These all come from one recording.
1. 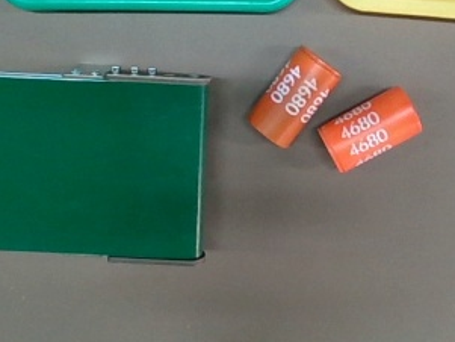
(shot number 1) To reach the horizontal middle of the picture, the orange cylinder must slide left.
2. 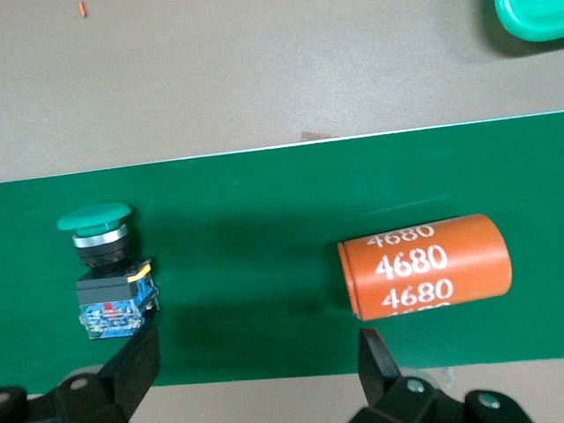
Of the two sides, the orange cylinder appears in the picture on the right.
